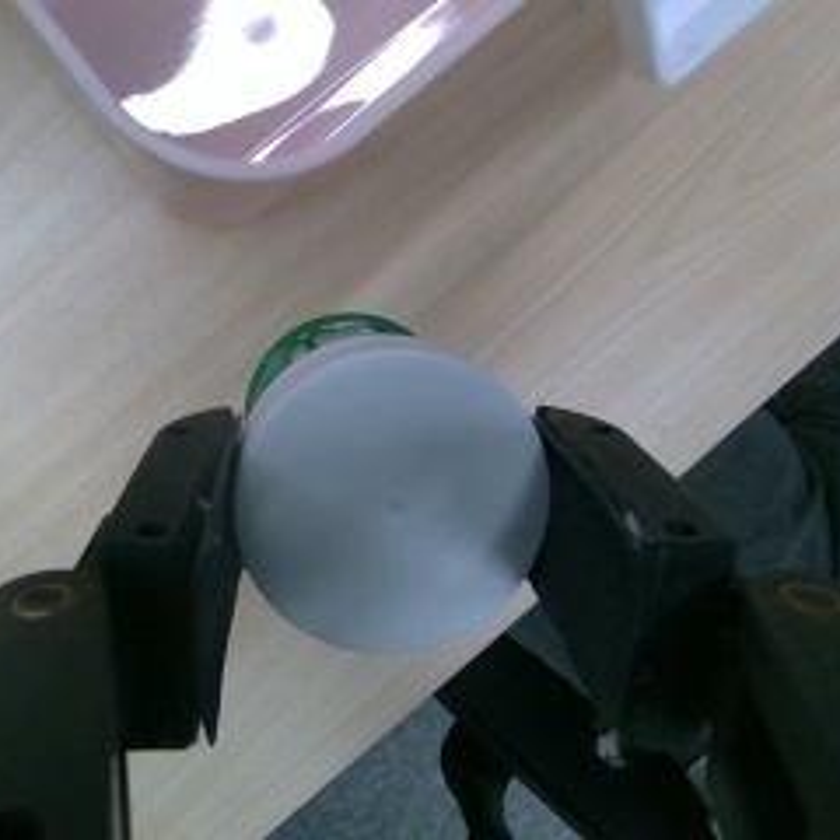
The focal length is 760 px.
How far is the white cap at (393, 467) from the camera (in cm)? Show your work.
True size ~ 3.9 cm
Edge pixels: (312, 631), (450, 355)
Size in pixels = sqrt((450 - 312)**2 + (631 - 355)**2) = 309 px
Depth = focal length * true size / size in pixels = 760 * 3.9 / 309 = 9.6 cm
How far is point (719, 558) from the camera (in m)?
0.072
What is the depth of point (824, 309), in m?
0.274
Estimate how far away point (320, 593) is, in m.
0.096
